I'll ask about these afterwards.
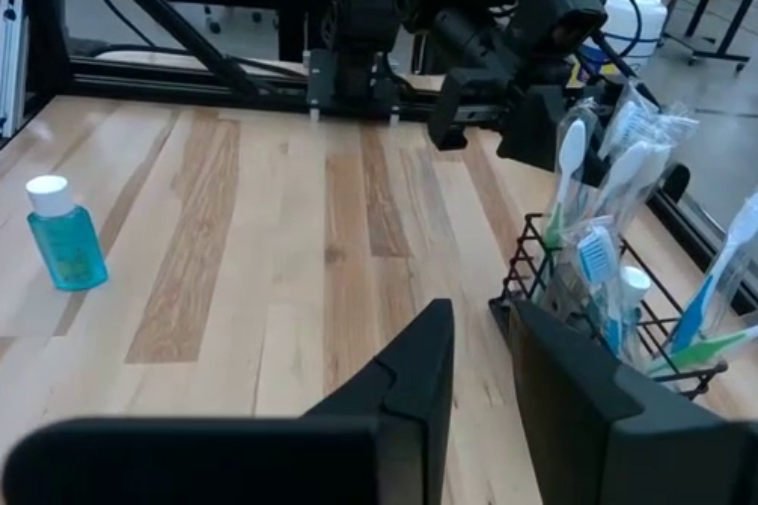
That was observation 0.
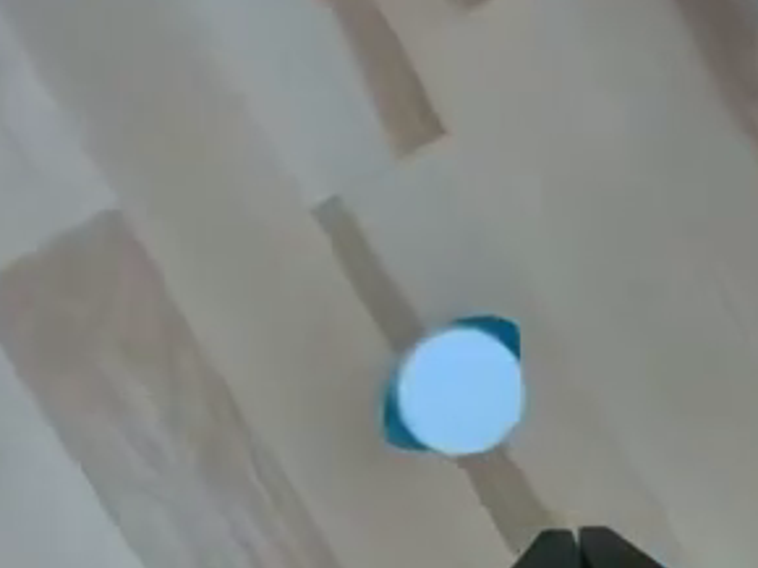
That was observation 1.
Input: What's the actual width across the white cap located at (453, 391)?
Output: 0.023 m
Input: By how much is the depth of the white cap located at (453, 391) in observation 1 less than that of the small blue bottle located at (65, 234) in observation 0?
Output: 0.191 m
